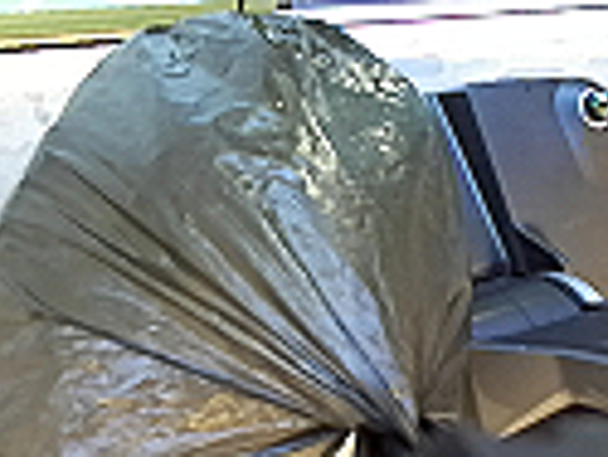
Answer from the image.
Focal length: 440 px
Q1. What is the depth value of the point at (221, 264)?
A1. 13.5 cm

Q2. What is the depth value of the point at (265, 323)?
A2. 12.7 cm

Q3. What is the depth value of the point at (522, 226)?
A3. 51.9 cm

Q4. What is the depth value of the point at (352, 303)?
A4. 13.1 cm

Q5. What is the depth value of the point at (440, 70)?
A5. 88.2 cm

Q6. What is the depth value of the point at (148, 328)?
A6. 13.3 cm

Q7. What depth would a depth sensor at the camera report for the point at (119, 36)?
A7. 72.3 cm

